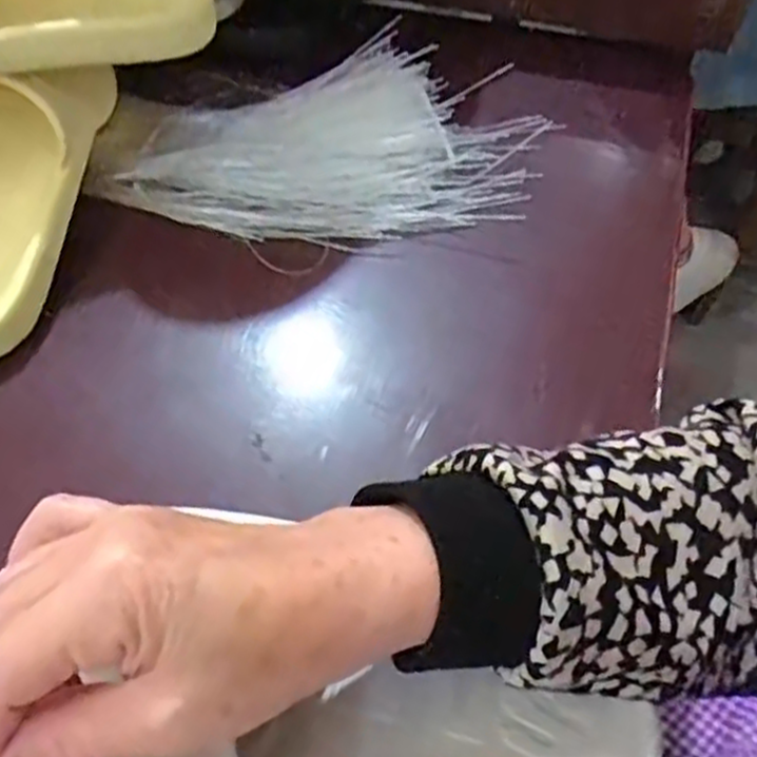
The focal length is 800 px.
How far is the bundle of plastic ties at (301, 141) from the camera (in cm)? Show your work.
Edge pixels: (82, 193), (551, 121)
Actual span ≈ 29.4 cm
Apparent span = √((551 − 82)² + (193 − 121)²) = 474 px
Distance from the camera = focal length × actual span ÷ apparent span = 800 × 29.4 ÷ 474 = 49.6 cm
